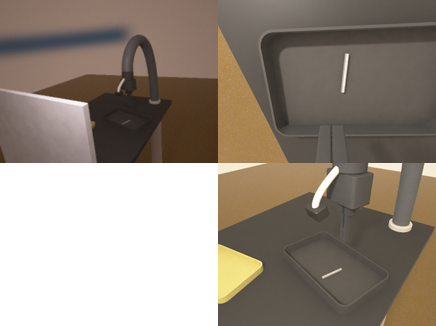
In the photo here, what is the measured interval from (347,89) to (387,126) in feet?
0.35

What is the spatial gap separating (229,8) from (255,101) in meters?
1.17

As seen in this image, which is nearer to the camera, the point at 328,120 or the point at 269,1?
the point at 269,1

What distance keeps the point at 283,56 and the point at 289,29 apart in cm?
5.4

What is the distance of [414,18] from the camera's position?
0.626ft

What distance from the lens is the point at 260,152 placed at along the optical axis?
1392 mm

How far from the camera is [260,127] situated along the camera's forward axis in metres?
1.29

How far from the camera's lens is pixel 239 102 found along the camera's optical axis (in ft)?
3.95

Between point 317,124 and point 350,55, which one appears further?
point 317,124

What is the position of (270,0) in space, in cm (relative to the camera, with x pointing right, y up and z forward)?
(-8.4, 12.1, 19.0)

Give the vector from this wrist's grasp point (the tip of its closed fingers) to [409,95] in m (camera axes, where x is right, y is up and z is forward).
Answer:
(0.143, 0.019, 0.120)

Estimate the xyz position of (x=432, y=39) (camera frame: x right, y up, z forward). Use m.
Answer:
(0.163, 0.065, 0.196)

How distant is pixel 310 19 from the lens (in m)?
0.20

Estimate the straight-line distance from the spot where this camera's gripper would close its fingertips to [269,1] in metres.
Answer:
0.20

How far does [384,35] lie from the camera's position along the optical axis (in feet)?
0.65

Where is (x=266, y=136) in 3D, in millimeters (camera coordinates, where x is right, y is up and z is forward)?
(-635, -578, 1322)

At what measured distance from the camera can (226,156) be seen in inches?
56.13

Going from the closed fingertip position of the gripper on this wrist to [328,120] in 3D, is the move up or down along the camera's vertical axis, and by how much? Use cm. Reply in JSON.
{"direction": "down", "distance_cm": 3.3}

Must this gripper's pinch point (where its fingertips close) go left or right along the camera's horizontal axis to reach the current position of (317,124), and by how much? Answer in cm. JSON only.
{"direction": "left", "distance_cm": 2.3}

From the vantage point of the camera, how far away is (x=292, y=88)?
230 millimetres

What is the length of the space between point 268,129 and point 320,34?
1355 millimetres

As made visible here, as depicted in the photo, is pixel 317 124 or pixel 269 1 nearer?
pixel 269 1

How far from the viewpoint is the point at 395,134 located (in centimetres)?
22.0

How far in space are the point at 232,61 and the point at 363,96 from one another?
1.23 metres

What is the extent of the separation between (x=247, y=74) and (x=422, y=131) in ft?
1.06
